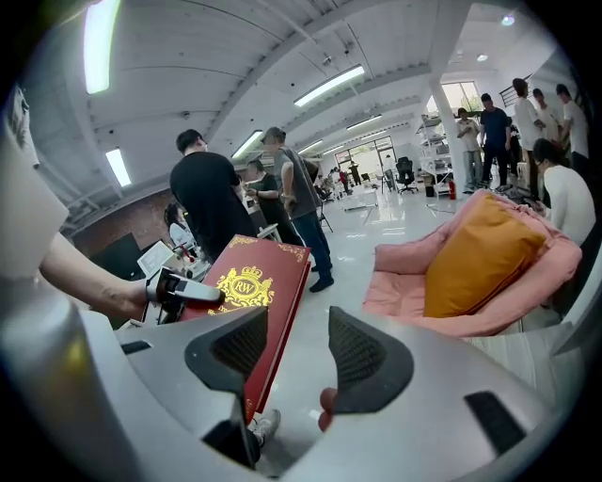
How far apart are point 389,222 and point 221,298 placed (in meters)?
2.890

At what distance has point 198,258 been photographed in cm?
114.6

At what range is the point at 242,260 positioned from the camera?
9.71 inches

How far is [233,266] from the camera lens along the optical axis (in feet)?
0.784

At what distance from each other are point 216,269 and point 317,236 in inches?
48.13

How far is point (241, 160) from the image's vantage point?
419.9cm

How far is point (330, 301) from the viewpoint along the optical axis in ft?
4.312

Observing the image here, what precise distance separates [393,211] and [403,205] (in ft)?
1.405

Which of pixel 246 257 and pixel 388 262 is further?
pixel 388 262

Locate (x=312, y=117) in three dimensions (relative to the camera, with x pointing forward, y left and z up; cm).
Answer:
(279.3, -27.9, 291.3)

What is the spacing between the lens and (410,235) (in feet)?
5.843

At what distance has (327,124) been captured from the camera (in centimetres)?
377.9

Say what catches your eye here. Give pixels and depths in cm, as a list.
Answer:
- book [249,283]: 21.8 cm

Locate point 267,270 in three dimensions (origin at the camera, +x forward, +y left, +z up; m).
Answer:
(0.231, 0.056, -0.054)

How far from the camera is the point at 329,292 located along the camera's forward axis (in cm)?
143.8

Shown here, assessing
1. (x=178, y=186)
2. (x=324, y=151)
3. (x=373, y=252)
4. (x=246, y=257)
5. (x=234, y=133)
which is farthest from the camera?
(x=324, y=151)

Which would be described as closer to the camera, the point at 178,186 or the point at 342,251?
the point at 178,186

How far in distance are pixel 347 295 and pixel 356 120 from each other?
16.049 feet
